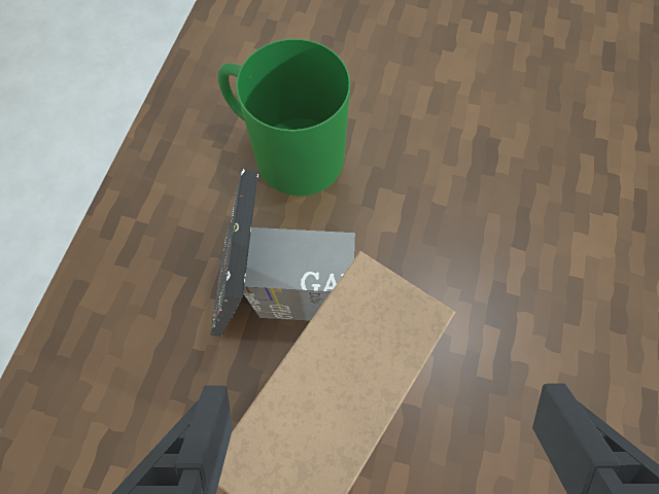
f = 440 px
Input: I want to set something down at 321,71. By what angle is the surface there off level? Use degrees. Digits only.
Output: 90
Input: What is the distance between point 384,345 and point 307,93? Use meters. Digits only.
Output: 0.323
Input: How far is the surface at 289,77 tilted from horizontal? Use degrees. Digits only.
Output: 90
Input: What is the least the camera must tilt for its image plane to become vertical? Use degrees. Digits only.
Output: 70
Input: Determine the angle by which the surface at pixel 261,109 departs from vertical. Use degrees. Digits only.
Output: 0
